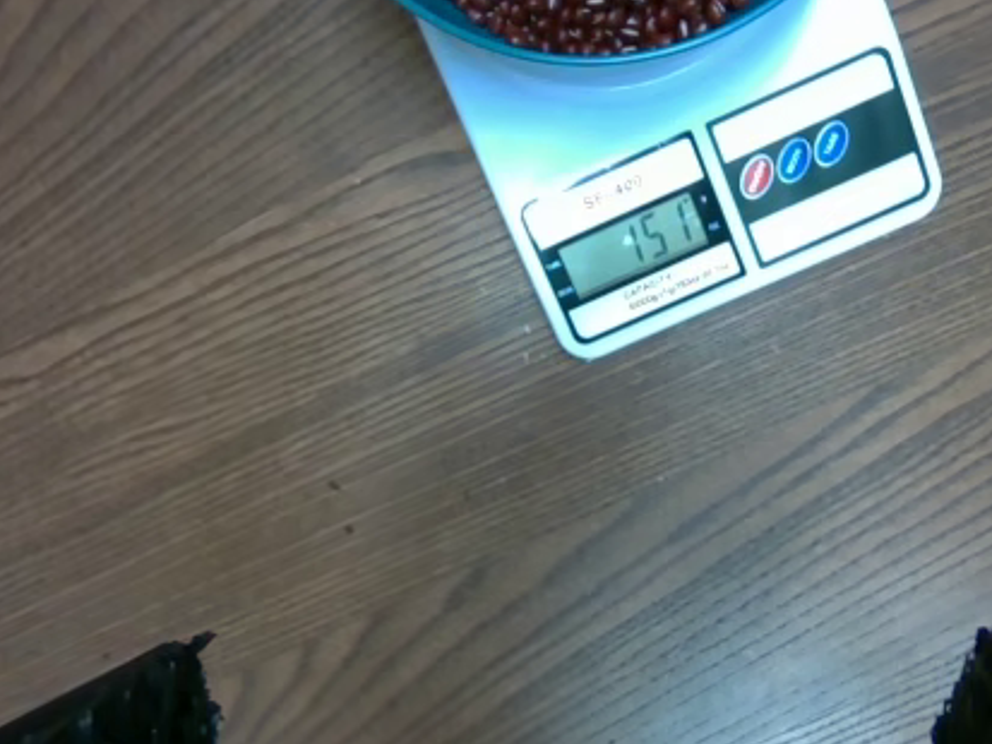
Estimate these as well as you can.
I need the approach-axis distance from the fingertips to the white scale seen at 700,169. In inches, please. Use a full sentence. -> Counting only the direction the gripper points, the white scale seen at 700,169 is ahead of the jaw tips by 8.7 in.
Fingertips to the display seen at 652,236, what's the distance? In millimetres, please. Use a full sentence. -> From the end effector fingertips to the display seen at 652,236 it is 219 mm.
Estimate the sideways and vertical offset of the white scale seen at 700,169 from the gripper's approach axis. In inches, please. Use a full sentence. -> In gripper coordinates, pointing the fingers straight at the white scale seen at 700,169 calls for a shift of 1.5 in to the right and 1.1 in up.
